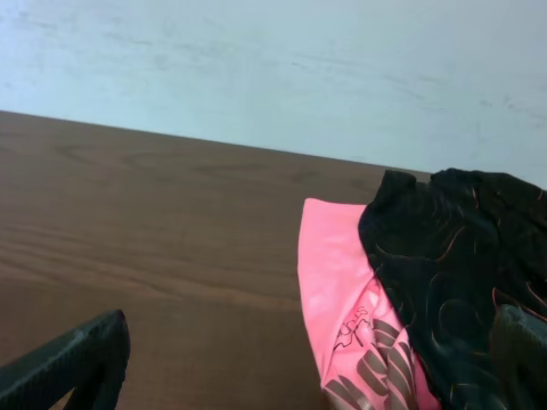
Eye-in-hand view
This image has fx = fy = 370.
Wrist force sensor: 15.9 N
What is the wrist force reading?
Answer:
15.9 N
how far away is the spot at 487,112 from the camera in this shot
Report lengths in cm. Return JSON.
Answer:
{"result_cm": 55.0}
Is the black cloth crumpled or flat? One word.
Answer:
Crumpled
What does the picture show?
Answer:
A pink cloth with a printed design and a black patterned cloth lie on a brown wood-grain surface beside a pale wall, with dark gripper fingers at the edges.
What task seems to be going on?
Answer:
The gripper seems to be handling or sorting clothes on a table.
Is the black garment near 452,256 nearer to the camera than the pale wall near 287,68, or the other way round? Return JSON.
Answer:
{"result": "black garment"}
